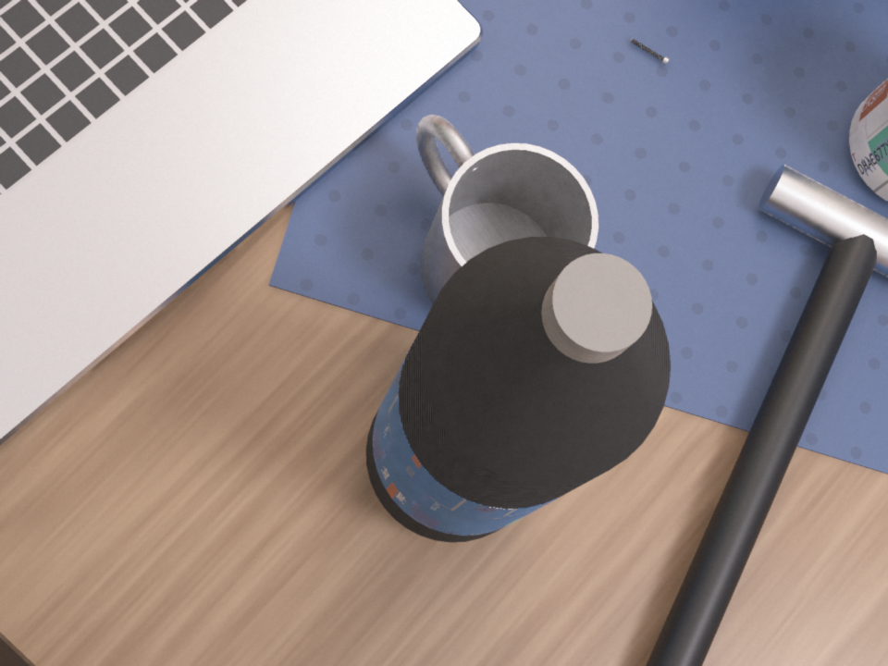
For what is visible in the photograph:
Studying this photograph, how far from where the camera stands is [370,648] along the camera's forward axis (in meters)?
0.694

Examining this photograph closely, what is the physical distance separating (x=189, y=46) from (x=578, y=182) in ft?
0.717

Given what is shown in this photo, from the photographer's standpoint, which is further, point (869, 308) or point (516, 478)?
point (869, 308)

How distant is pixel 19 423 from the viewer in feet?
2.238

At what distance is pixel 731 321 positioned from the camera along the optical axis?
2.479 feet

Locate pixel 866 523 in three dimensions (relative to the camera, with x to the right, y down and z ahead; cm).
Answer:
(21.9, 9.9, 74.2)

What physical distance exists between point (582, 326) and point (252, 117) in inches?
14.18

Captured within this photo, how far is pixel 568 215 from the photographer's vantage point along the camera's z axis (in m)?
0.704

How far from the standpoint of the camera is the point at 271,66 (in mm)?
740

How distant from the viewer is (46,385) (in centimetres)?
68.8

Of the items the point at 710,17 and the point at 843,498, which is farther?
the point at 710,17

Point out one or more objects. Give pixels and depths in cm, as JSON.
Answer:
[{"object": "bottle", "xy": [518, 388], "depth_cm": 45.6}]

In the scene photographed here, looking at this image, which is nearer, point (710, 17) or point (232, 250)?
point (232, 250)

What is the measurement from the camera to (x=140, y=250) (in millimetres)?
709

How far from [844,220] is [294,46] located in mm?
301

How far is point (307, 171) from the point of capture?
73.0 centimetres

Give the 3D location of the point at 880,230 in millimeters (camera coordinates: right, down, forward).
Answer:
(229, -54, 750)

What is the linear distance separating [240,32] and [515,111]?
0.493 feet
